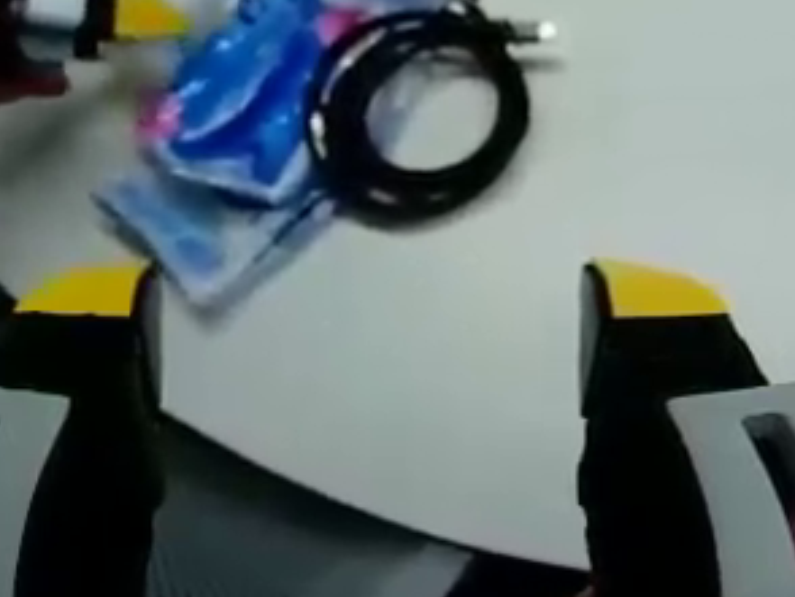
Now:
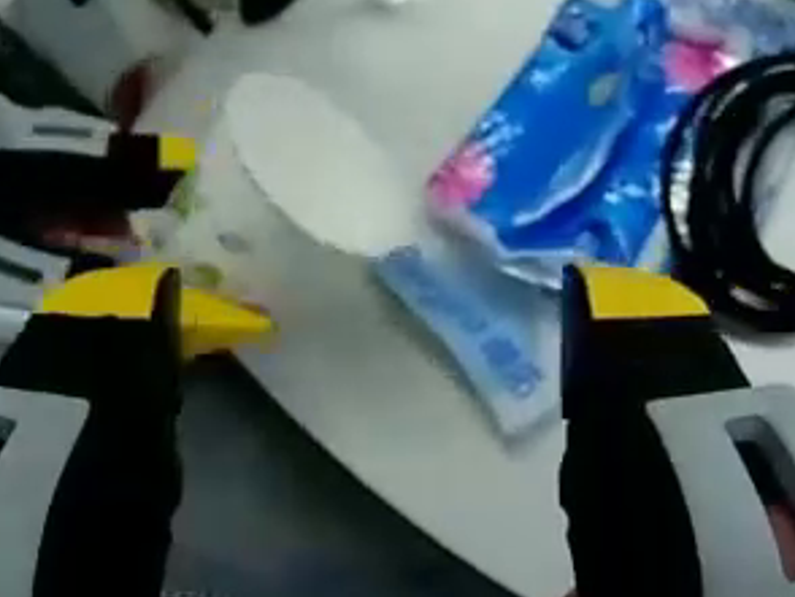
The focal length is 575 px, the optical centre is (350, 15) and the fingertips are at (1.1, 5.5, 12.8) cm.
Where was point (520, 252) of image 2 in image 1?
[191, 161]
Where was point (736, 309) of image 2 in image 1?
[372, 206]
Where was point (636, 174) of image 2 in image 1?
[286, 107]
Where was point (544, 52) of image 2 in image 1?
[230, 27]
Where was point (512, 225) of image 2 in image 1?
[181, 141]
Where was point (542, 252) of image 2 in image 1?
[208, 162]
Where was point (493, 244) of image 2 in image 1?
[170, 155]
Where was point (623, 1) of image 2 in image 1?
out of view
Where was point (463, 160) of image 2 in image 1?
[163, 108]
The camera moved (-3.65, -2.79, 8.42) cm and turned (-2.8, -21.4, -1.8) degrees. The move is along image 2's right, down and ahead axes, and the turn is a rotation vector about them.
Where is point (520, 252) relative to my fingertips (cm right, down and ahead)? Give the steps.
Same point in image 1: (191, 161)
Lens distortion: too large to triangulate
Depth: about 18.1 cm
Right of the camera: about 5.9 cm
Down from the camera: about 8.3 cm
Offset = (right, down, depth) - fingertips = (5.9, 8.3, 18.1) - (1.1, 5.5, 12.8) = (4.8, 2.8, 5.3) cm
Between the fingers? no
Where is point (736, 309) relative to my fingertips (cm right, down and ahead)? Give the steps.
Same point in image 1: (372, 206)
Lens distortion: too large to triangulate
Depth: about 14.1 cm
Right of the camera: about 12.9 cm
Down from the camera: about 9.9 cm
Offset = (right, down, depth) - fingertips = (12.9, 9.9, 14.1) - (1.1, 5.5, 12.8) = (11.8, 4.4, 1.3) cm
Between the fingers? no
